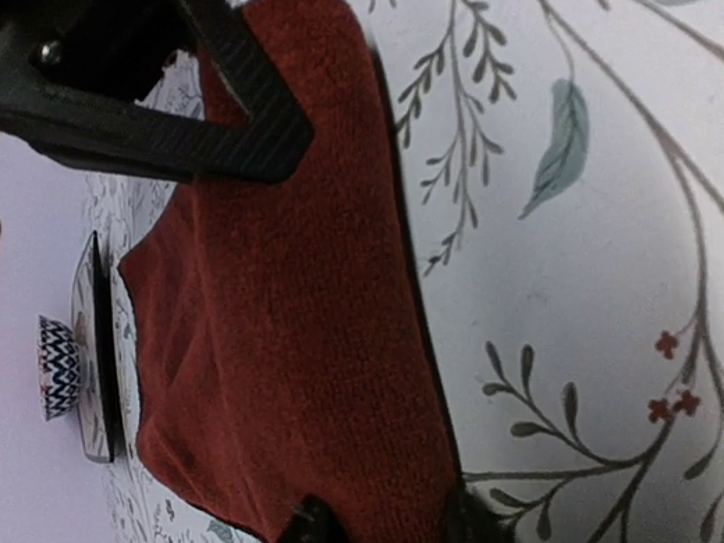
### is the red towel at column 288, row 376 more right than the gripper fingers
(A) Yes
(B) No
B

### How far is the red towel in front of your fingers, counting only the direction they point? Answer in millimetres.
15 mm

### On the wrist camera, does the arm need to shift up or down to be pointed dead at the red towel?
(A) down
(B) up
B

